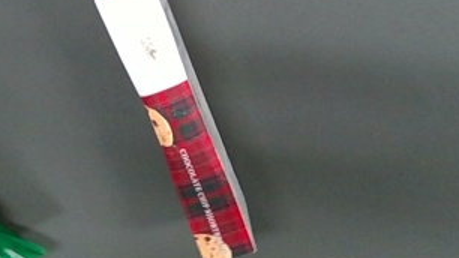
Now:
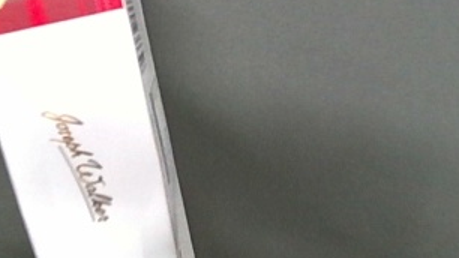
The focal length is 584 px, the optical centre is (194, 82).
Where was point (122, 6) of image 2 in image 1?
out of view
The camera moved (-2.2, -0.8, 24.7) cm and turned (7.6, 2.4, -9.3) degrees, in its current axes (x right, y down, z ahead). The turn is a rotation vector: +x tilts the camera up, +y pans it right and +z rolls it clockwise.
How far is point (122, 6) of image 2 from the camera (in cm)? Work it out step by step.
Match in image 1: out of view, so can't triangulate
Estimated depth ≈ 13.5 cm
